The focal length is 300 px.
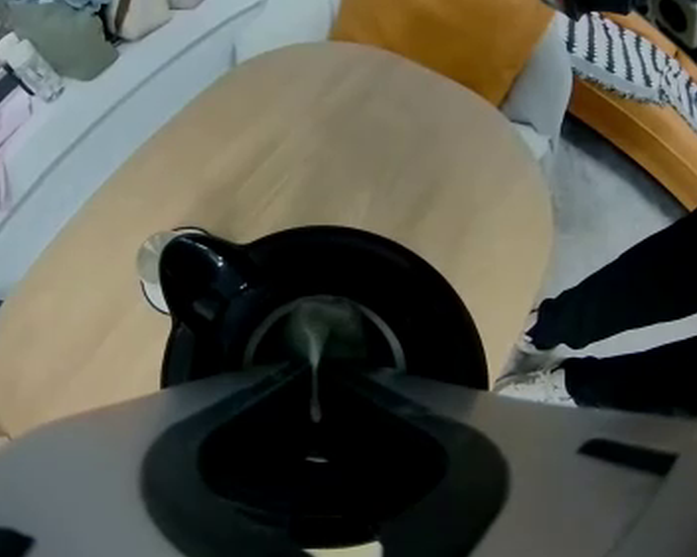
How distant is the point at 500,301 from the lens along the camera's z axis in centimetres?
29.0

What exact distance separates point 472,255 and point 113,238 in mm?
400

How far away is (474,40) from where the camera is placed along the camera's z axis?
477 millimetres

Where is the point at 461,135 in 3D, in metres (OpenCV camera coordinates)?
(0.146, -0.173, 0.337)

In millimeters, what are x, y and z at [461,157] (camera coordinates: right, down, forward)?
(138, -140, 329)

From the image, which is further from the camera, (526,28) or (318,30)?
(318,30)

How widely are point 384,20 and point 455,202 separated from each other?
22.00 inches

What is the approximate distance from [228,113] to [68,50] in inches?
18.44

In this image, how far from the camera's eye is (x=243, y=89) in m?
0.342

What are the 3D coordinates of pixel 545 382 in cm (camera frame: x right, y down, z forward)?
(45.5, 25.3, 64.4)

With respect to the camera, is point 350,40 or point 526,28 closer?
point 526,28

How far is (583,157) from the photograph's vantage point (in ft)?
2.873

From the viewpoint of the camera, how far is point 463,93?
35.5 cm

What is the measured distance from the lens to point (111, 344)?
0.259 metres

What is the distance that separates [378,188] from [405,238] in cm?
6.3

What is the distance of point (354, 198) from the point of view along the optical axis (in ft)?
1.020

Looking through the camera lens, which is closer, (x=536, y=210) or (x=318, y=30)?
(x=536, y=210)

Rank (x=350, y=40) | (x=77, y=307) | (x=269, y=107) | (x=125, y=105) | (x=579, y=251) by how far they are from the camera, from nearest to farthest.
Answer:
(x=77, y=307)
(x=269, y=107)
(x=125, y=105)
(x=350, y=40)
(x=579, y=251)

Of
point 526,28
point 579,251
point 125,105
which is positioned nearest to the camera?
point 526,28

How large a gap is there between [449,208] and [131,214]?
14.41 inches

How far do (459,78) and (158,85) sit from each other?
29.11 inches

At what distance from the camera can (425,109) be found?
0.345m

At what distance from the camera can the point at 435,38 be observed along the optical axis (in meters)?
0.510
